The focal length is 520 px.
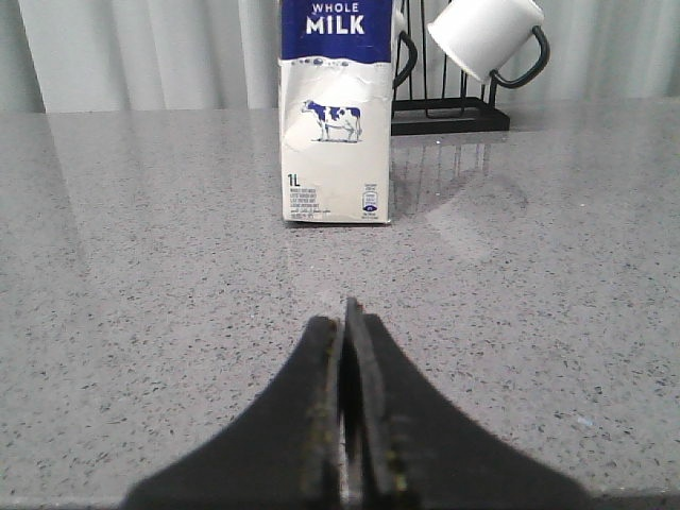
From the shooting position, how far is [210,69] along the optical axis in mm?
757

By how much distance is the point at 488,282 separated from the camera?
29.6 centimetres

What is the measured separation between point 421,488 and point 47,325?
0.269 meters

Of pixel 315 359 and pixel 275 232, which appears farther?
pixel 275 232

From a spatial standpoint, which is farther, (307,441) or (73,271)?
(73,271)

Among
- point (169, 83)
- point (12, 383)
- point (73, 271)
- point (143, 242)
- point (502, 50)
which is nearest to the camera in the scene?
point (12, 383)

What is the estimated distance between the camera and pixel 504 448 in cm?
6.8

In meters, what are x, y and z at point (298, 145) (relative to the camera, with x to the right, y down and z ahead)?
(-0.028, -0.057, 0.344)

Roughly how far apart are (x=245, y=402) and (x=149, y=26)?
663mm

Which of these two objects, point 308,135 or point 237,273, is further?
point 308,135

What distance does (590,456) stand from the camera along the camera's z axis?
0.610ft

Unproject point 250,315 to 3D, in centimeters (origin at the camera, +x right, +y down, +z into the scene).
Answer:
(-4.8, 4.4, 27.4)

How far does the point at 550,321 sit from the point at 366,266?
10.9 cm

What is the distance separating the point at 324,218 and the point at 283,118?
74 mm

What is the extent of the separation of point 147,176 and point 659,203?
1.418ft

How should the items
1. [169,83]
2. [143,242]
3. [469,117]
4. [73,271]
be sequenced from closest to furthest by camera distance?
[73,271] → [143,242] → [469,117] → [169,83]

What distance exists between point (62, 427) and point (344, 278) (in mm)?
157

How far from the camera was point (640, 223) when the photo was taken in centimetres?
35.8

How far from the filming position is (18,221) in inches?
15.83

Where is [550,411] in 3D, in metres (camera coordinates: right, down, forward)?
(0.082, 0.071, 0.205)

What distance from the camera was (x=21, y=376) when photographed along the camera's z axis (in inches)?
9.30

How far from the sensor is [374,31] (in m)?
0.313

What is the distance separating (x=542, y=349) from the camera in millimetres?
241
